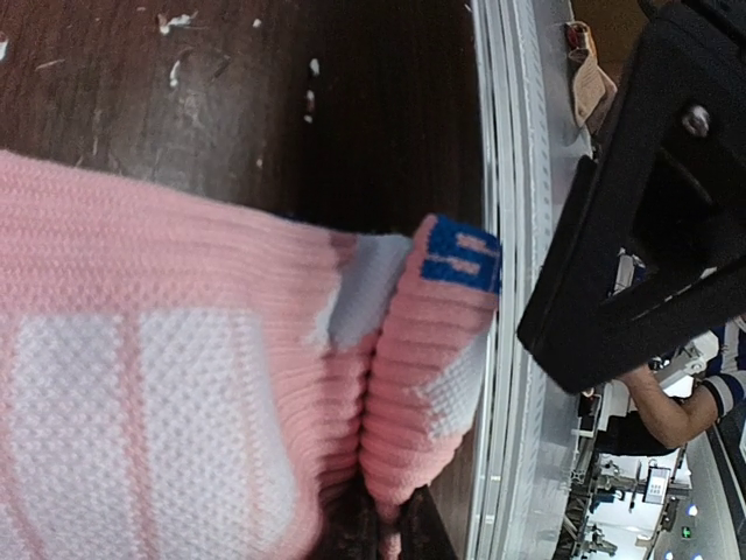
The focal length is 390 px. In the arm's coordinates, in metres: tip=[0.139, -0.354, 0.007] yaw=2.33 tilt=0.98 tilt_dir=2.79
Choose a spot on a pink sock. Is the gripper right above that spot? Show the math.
Pink sock: pixel (428, 364)
Going straight down, the gripper lands at: (359, 483)
Gap right in the image ≈ -0.005 m, after correcting for the viewing angle (in raw pixels, the point is right of the landing spot)
Gap up in the image ≈ 0.038 m
Image right, in the arm's axes = (cos(yaw), sin(yaw)) = (cos(2.33), sin(2.33)) = (-0.688, 0.725)
Image up, in the arm's axes = (-sin(yaw), cos(yaw)) = (-0.725, -0.688)
Move = gap right · image right + gap up · image up = -0.005 · (-0.688, 0.725) + 0.038 · (-0.725, -0.688) = (-0.024, -0.030) m
Target = tip + move = (0.139, -0.354) + (-0.024, -0.030) = (0.115, -0.384) m
Length of the move = √((-0.024)² + (-0.030)²) = 0.038 m
Lined up (within 0.02 m)? 0.038 ≥ 0.02, so no
